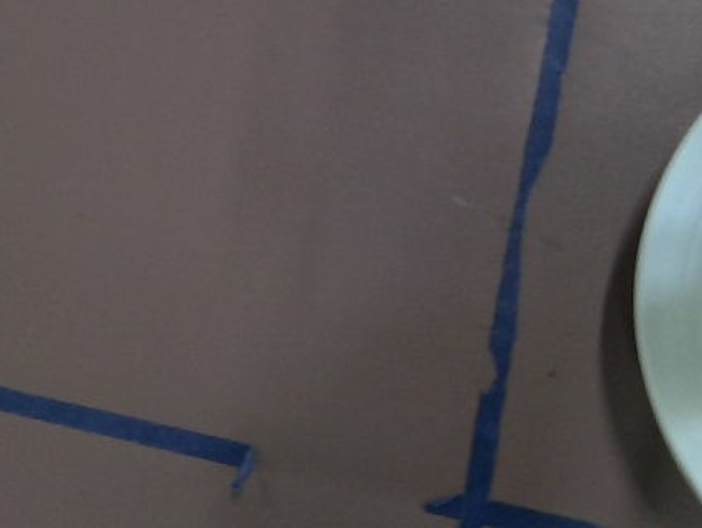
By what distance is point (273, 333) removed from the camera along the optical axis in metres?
0.314

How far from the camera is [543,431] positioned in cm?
29.1

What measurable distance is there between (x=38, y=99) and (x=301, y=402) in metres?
0.178

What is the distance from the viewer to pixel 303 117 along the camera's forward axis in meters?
0.320

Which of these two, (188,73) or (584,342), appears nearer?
(584,342)

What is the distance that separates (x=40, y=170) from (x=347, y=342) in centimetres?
15.7

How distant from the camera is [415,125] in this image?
0.310m

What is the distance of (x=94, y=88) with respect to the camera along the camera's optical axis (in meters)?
0.338

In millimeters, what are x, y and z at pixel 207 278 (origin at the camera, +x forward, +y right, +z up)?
(322, -60, -6)

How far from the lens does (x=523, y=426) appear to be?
293mm

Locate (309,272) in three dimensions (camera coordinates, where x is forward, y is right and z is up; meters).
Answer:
(0.314, -0.017, -0.003)

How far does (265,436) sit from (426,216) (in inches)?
4.36

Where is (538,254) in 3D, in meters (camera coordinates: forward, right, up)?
(0.297, 0.074, 0.004)

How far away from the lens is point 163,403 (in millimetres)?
321

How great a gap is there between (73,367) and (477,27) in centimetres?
22.2

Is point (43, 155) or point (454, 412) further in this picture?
point (43, 155)

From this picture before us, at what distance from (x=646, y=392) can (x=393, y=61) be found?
166mm

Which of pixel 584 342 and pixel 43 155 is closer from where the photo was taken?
pixel 584 342

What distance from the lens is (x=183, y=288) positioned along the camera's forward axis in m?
0.323

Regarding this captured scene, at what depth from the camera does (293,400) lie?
1.019 ft

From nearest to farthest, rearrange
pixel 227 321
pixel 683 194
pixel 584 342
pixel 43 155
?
1. pixel 683 194
2. pixel 584 342
3. pixel 227 321
4. pixel 43 155

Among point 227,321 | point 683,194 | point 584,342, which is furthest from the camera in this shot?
point 227,321
